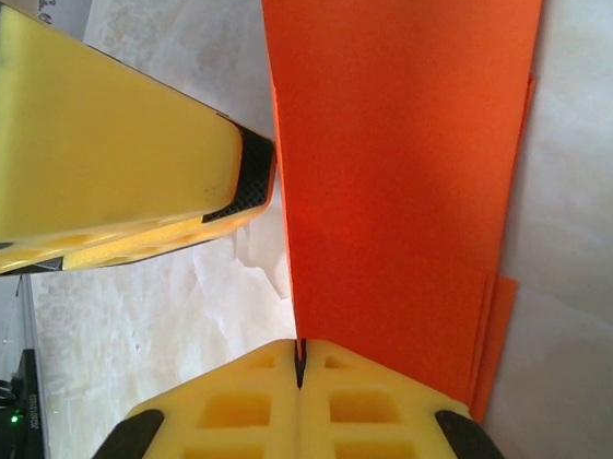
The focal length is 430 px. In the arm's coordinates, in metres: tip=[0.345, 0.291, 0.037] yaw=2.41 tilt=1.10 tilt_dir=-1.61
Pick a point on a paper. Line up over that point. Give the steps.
Paper: at (398, 142)
Spot straight below the gripper: (359, 360)
Offset right in the image: about 0.017 m
Offset up in the image: about 0.051 m
Image right, in the arm's axes = (cos(yaw), sin(yaw)) = (cos(2.41), sin(2.41)) = (-0.744, 0.668)
Image up, in the arm's axes = (-sin(yaw), cos(yaw)) = (-0.668, -0.744)
Move = offset right * image right + offset up * image up = 0.017 * (-0.744, 0.668) + 0.051 * (-0.668, -0.744) = (-0.047, -0.027) m
Target = tip + move = (0.345, 0.291) + (-0.047, -0.027) = (0.298, 0.264) m
Length of the move = sqrt((-0.047)^2 + (-0.027)^2) = 0.054 m
Lined up already (within 0.02 m)? 0.054 >= 0.02, so no
